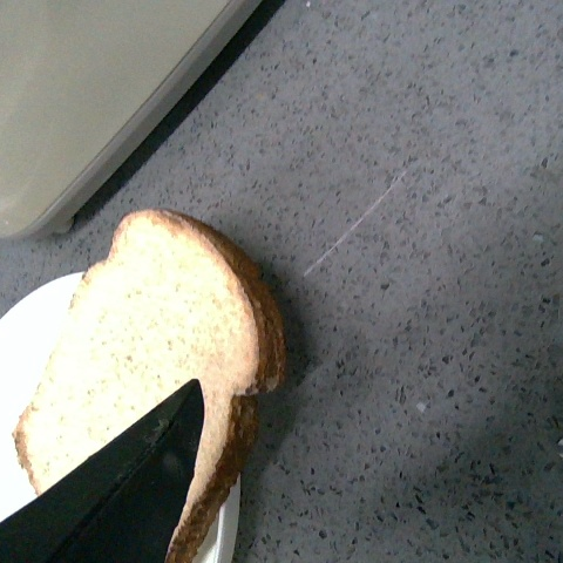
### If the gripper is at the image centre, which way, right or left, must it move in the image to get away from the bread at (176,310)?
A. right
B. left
A

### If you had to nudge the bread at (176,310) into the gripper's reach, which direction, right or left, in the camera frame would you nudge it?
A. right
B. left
A

